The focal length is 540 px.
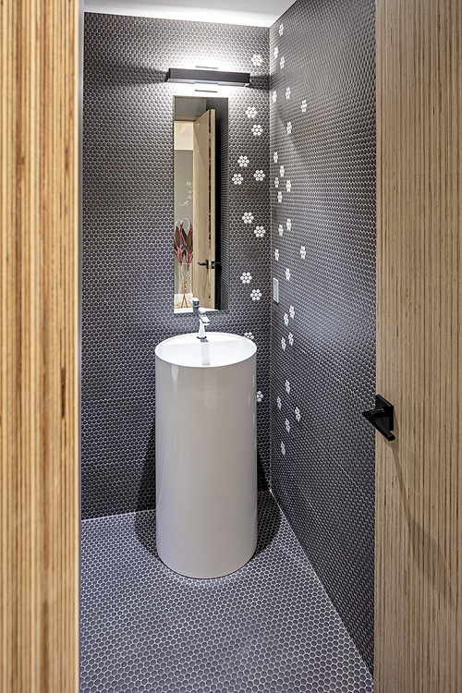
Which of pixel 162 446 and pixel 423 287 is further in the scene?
pixel 162 446

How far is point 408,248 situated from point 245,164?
1806mm

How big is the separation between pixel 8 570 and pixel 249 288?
2498 mm

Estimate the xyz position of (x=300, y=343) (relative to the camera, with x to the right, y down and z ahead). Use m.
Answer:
(0.30, -0.01, 2.36)

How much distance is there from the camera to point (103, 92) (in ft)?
8.14

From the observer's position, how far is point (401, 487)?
1.13m

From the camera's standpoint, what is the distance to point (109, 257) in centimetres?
260

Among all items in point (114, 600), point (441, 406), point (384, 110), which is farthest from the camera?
point (114, 600)

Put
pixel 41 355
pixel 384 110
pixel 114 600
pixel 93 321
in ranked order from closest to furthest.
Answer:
1. pixel 41 355
2. pixel 384 110
3. pixel 114 600
4. pixel 93 321

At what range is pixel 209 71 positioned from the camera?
8.16 ft

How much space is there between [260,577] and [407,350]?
1591mm

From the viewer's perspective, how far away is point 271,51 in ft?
8.59

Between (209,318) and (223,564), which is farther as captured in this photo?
(209,318)

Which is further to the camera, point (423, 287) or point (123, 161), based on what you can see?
point (123, 161)

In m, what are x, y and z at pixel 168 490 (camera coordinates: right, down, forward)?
(-0.27, 0.62, 2.34)

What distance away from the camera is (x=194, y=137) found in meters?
2.60

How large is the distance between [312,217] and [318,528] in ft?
4.09

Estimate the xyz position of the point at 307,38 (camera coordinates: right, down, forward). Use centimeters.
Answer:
(29, -119, 209)

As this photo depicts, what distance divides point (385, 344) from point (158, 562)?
1711 mm

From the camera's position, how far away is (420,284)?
1.01 metres

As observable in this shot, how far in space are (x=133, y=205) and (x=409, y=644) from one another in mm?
2125

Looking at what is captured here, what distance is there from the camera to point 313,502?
2.26 m

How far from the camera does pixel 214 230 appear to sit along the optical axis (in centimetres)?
274
